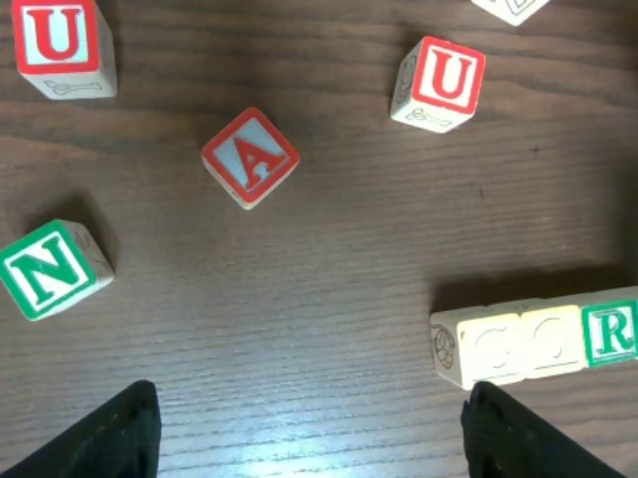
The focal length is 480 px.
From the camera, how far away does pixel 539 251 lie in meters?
0.247

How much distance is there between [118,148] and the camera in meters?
0.211

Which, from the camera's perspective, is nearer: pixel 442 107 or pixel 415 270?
pixel 442 107

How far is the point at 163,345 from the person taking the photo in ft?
0.696

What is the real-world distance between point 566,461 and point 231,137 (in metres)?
0.158

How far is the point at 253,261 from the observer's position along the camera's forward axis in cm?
22.1

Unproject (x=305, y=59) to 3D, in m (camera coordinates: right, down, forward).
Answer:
(-0.006, -0.086, 0.228)

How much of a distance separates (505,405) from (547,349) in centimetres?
14.9

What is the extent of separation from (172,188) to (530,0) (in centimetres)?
19.0

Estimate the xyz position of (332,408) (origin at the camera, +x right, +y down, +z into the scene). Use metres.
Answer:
(0.006, 0.080, 0.225)

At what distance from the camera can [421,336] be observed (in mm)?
234

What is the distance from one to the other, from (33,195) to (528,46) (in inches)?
9.92

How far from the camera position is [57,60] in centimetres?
17.9

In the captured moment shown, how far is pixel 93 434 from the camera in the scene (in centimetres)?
7.1

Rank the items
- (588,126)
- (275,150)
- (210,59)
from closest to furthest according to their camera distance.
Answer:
(275,150)
(210,59)
(588,126)

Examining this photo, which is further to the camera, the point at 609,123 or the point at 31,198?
the point at 609,123

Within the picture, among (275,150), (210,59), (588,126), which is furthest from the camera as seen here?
(588,126)

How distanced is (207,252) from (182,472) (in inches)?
3.93

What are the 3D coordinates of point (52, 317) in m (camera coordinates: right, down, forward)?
(-0.117, 0.034, 0.204)

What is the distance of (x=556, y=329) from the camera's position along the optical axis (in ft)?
0.702

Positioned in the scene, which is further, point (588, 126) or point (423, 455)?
point (588, 126)

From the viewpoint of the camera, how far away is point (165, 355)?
21.2 cm

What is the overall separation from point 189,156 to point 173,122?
1.7 centimetres
